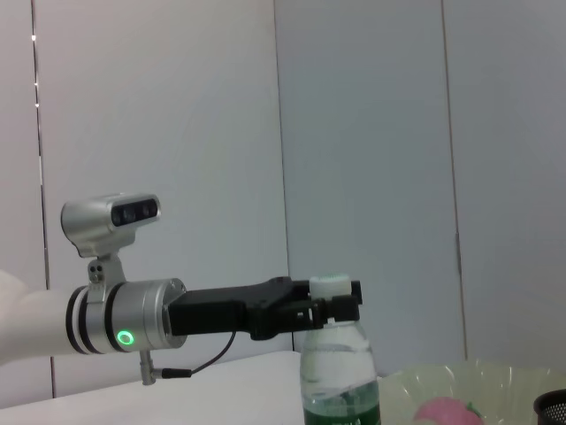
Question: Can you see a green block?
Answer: nope

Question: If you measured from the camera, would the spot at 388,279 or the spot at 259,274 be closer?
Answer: the spot at 388,279

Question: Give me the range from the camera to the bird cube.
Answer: I'd need a view that shows the bird cube, and this one doesn't.

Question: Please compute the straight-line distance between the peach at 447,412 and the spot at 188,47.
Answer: approximately 70.3 cm

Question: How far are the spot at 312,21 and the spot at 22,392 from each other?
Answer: approximately 72.1 cm

